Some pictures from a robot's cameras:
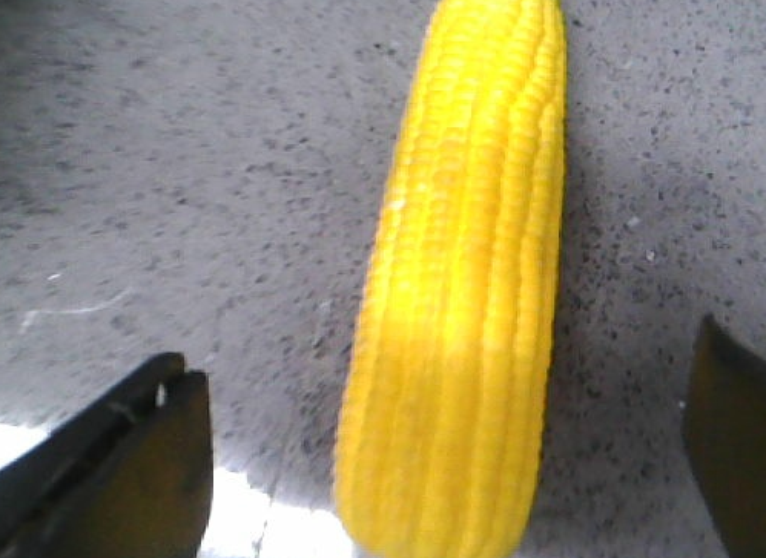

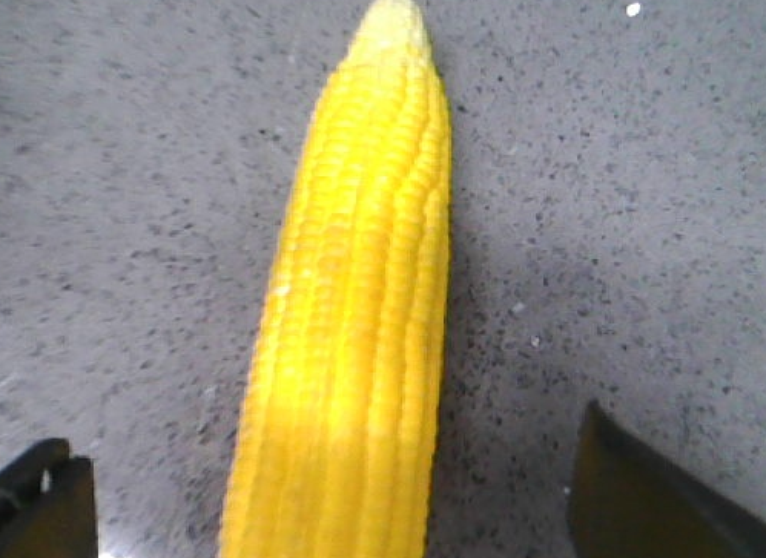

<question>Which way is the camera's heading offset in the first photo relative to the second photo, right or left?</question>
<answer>Left.</answer>
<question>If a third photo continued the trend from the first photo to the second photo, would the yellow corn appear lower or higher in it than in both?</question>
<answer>Lower.</answer>
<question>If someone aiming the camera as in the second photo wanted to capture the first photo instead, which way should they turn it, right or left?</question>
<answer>Left.</answer>
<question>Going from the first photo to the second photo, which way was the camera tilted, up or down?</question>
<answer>Up.</answer>
